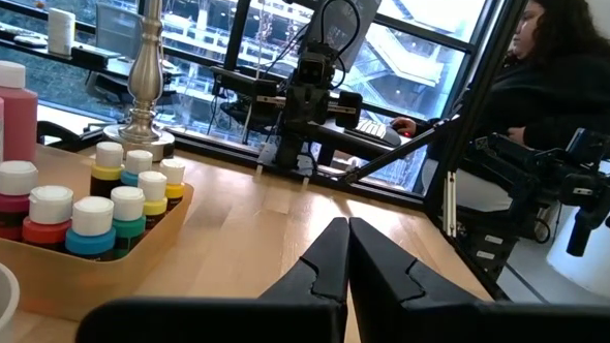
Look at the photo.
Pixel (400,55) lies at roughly 3333 millimetres from the camera.
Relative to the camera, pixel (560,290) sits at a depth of 2579 millimetres.
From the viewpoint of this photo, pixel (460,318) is 38 millimetres away.
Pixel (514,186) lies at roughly 807 millimetres from the camera.
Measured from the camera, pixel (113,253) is 277 millimetres away.
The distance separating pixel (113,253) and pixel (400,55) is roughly 3481 millimetres.
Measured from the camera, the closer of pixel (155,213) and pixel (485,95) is pixel (155,213).
